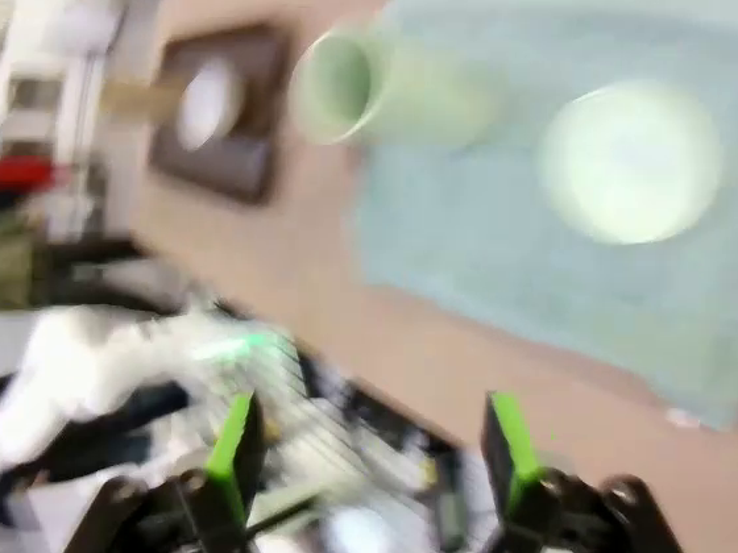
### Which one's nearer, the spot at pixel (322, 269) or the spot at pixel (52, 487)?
spot at pixel (322, 269)

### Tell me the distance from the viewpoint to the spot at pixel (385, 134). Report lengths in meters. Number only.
0.343

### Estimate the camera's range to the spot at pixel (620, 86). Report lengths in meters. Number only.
0.336

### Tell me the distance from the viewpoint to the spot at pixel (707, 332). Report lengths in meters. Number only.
0.298

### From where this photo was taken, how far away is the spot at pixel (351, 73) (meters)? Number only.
0.368

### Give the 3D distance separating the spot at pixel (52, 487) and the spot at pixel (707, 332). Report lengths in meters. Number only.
1.418

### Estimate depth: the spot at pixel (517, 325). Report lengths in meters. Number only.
0.405

